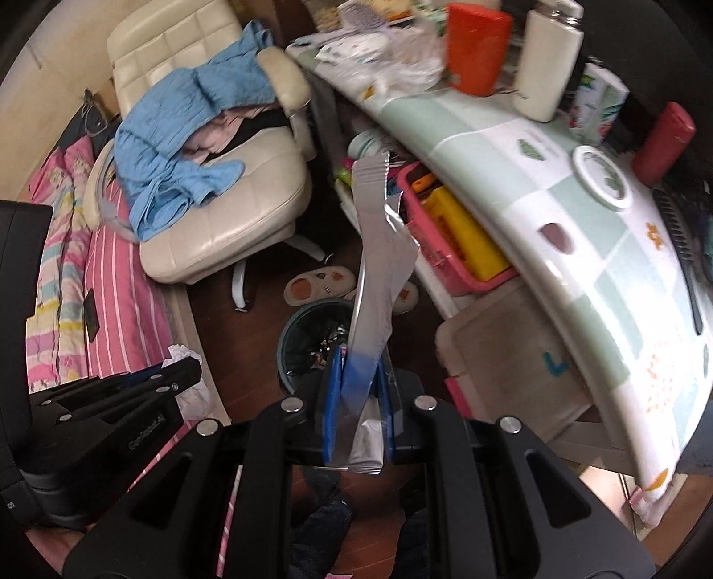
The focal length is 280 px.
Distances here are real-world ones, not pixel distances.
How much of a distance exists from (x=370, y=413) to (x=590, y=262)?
0.25 meters

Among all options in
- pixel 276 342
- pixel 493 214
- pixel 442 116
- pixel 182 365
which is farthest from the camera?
pixel 276 342

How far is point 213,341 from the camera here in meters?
0.96

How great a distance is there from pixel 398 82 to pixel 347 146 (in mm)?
499

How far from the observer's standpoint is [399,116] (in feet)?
0.94

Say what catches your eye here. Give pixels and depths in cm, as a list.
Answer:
- table (556, 187): 22.9 cm
- long silver foil wrapper (379, 263): 9.9 cm

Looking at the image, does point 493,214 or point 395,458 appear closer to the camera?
point 395,458

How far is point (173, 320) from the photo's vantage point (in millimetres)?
713

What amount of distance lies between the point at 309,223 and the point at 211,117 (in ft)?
1.95

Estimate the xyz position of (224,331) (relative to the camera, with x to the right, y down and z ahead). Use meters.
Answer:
(-0.513, 0.179, 0.972)

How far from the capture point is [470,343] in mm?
373

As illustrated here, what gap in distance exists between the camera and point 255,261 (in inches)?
41.75

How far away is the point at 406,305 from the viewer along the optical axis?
2.941 ft

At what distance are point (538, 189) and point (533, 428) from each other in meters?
0.34

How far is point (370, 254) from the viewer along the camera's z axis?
0.328 ft

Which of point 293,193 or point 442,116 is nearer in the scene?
point 442,116

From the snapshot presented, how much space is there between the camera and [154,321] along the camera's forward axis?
608 mm

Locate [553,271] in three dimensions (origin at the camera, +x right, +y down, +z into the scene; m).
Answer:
(0.171, -0.012, 0.197)
